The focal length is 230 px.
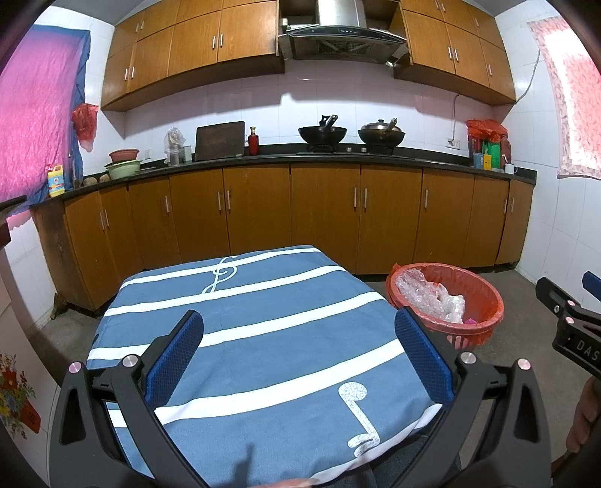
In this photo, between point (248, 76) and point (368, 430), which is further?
point (248, 76)

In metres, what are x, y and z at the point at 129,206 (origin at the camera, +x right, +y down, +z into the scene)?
(-1.187, -0.263, 1.271)

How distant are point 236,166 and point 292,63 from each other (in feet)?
3.500

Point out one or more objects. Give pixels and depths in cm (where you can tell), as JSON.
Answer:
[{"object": "striped tablecloth", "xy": [263, 300], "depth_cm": 42.6}, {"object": "pink cloth", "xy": [38, 120]}]

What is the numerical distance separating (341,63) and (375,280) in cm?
167.3

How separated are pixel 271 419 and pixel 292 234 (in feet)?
3.754

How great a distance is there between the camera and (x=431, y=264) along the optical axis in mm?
543

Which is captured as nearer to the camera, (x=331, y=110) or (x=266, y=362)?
(x=266, y=362)

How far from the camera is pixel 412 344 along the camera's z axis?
0.087 m

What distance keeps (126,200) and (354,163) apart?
148.9 cm

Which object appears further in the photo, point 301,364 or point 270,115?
point 270,115

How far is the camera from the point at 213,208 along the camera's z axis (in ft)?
4.189

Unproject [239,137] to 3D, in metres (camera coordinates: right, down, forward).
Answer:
(-0.464, -0.819, 1.605)

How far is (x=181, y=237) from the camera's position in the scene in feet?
4.429

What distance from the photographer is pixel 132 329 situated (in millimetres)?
318

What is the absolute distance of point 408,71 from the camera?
48.11 inches

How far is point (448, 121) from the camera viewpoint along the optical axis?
4.857 feet

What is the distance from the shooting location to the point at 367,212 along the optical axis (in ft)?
4.099
